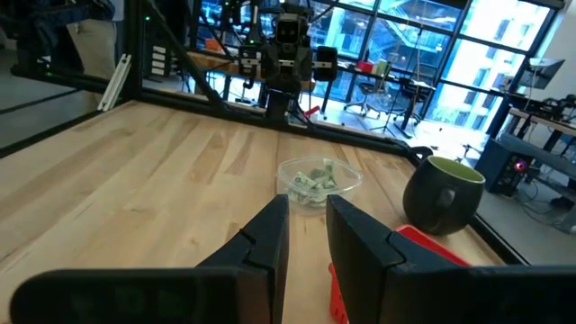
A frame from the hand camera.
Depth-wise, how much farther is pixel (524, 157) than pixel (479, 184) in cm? about 262.4 centimetres
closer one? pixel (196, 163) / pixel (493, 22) pixel (196, 163)
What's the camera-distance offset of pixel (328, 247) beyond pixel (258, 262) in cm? about 31.1 centimetres
